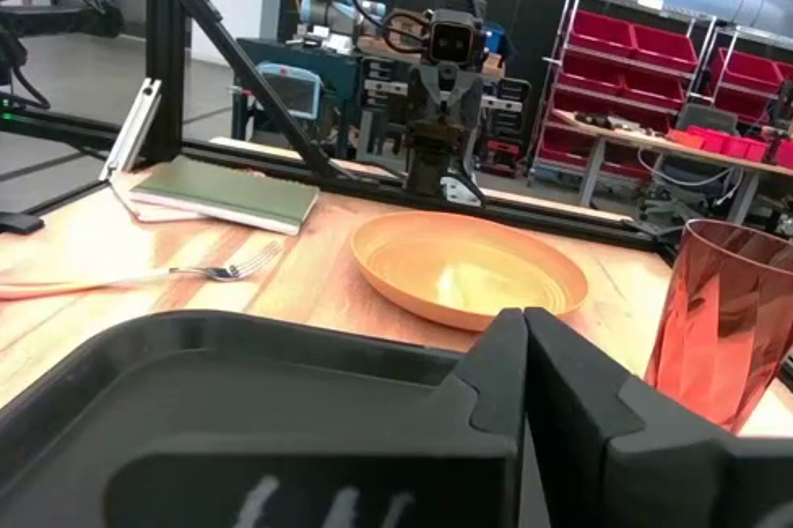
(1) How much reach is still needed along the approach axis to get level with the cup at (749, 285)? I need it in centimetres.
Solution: The cup at (749, 285): 16.9 centimetres.
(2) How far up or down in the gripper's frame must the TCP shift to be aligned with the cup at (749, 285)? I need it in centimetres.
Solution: Move the gripper 7.3 centimetres down.
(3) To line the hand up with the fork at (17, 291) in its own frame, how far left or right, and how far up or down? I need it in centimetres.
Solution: Shift 33.4 centimetres left and 11.2 centimetres down.
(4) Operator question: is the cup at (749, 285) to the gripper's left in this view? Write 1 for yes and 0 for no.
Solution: 0
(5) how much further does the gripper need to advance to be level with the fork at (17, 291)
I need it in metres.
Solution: Roughly 0.237 metres.
